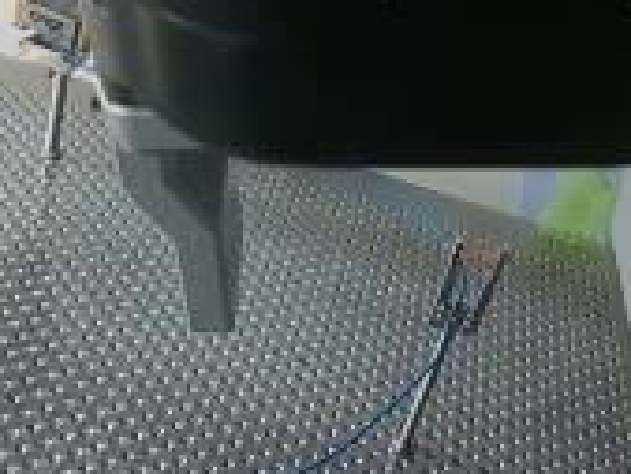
the spot at pixel 606,360 camera distance (centimeters) ... 93.2
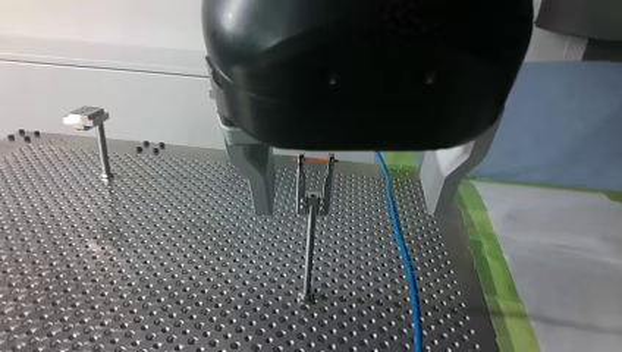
the flat-headed post at 88,116 camera distance (centimeters) ... 61.7
